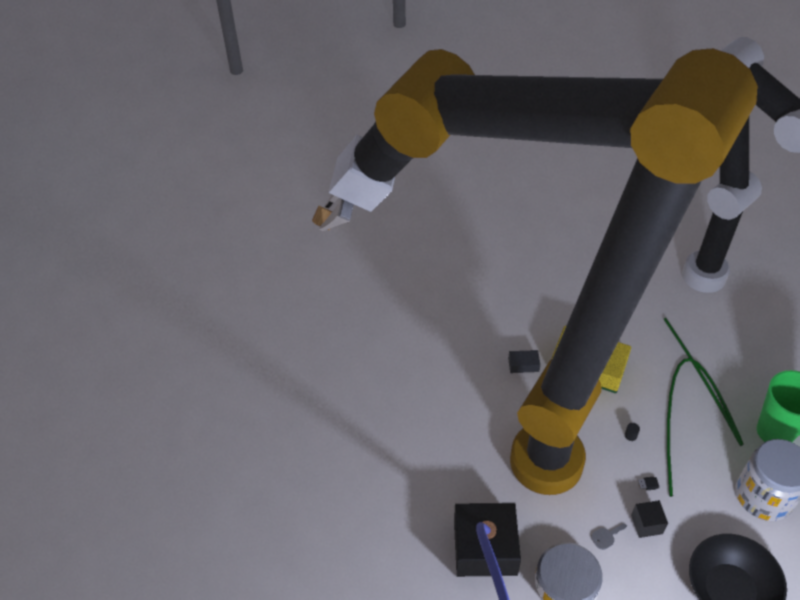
Q1. Estimate the camera's range to point x=405, y=57.
A1. 1.95 meters.

Q2. distance camera the can at x=568, y=573
A2. 1.18 meters.

Q3. Please report the distance between the lens and the block at x=524, y=361.
A3. 1.41 meters.

Q4. Which one is more distant from the lens: the plug at x=648, y=483 or point x=321, y=162?
A4. Point x=321, y=162.

Q5. What is the depth value of point x=699, y=272?
A5. 1.50 meters.

Q6. What's the camera depth reading for point x=284, y=130?
A6. 1.80 meters.

Q7. camera to point x=350, y=491 longer than camera to point x=719, y=42? (Y/N)
A7. N.

